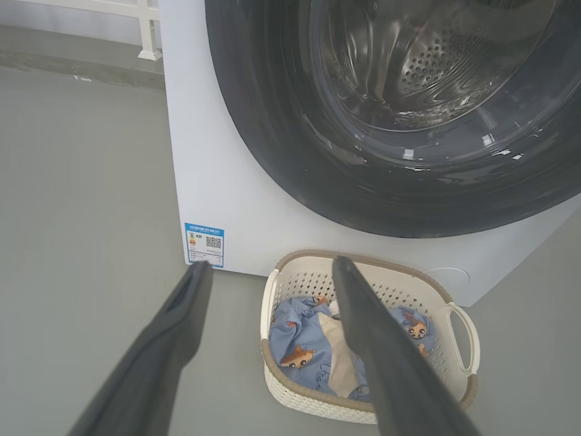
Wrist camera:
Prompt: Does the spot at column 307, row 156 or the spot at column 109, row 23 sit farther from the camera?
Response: the spot at column 109, row 23

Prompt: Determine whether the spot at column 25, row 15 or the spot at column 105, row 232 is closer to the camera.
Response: the spot at column 105, row 232

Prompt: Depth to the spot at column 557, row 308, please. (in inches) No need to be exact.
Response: 27 inches

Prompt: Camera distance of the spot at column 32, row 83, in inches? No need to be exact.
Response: 40 inches

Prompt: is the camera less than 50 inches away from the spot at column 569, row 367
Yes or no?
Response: yes

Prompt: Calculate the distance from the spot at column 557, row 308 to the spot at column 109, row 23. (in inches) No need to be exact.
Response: 63 inches

